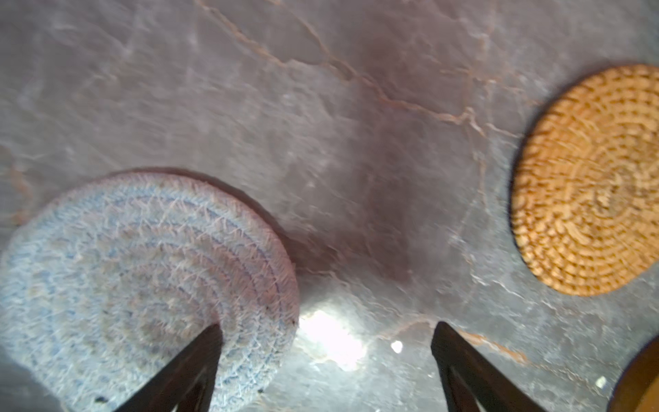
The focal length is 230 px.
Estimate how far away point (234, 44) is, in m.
0.085
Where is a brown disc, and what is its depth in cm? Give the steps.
Position in the image: (584, 202)
Opposite edges: (585, 80), (585, 295)
Span in the image = 295 - 80 = 215 px
Physical span ≈ 10.2 cm
Distance from the camera = focal length × physical span / span in the image = 230 × 10.2 / 215 = 10.9 cm
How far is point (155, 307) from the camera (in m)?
0.092
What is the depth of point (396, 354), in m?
0.119
